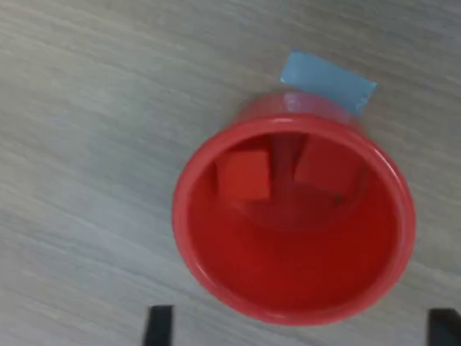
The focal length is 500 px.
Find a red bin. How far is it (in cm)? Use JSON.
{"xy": [294, 211], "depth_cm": 27.2}
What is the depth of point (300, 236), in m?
0.27
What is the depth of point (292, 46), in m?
0.25
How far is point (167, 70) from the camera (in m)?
0.27
